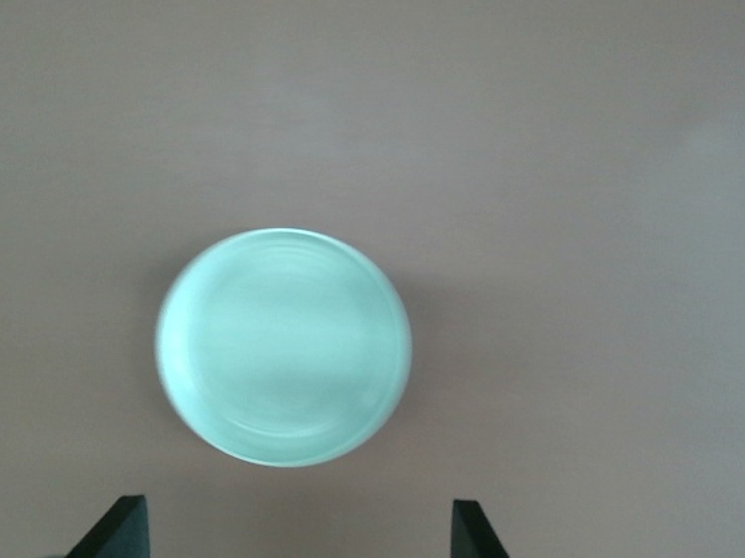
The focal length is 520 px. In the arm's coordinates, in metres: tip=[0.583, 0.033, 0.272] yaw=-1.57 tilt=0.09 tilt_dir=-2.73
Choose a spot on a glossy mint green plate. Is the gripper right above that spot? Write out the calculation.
Glossy mint green plate: pixel (286, 350)
Going straight down, the gripper lands at: (310, 330)
Error right in the picture ≈ -0.021 m
Error up in the picture ≈ -0.016 m
Picture right, in the arm's axes = (cos(yaw), sin(yaw)) = (cos(-1.57), sin(-1.57)) = (0.001, -1.000)
Picture up, in the arm's axes = (-sin(yaw), cos(yaw)) = (1.000, 0.001)
Move = error right × picture right + error up × picture up = -0.021 × (0.001, -1.000) + (-0.016) × (1.000, 0.001) = (-0.016, 0.021) m
Goal = tip + move = (0.583, 0.033) + (-0.016, 0.021) = (0.567, 0.054) m
Length of the move = √((-0.016)² + 0.021²) = 0.026 m
Lined up (within 0.02 m)? 0.026 ≥ 0.02, so no
